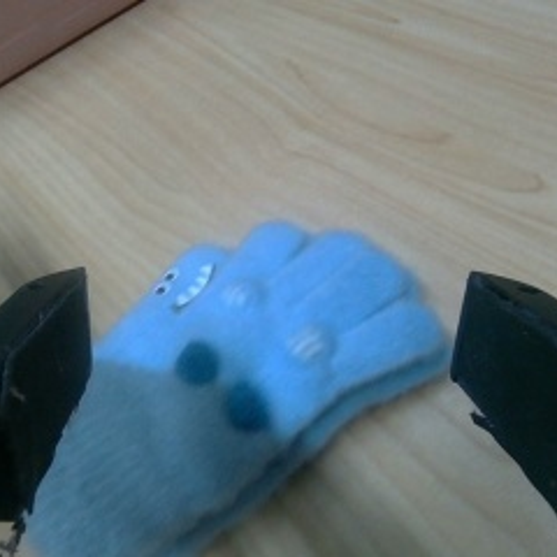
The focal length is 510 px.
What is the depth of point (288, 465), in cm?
14.0
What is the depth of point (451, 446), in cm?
14.3
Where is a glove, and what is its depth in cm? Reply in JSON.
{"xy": [277, 372], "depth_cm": 14.9}
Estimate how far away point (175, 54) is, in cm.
28.9
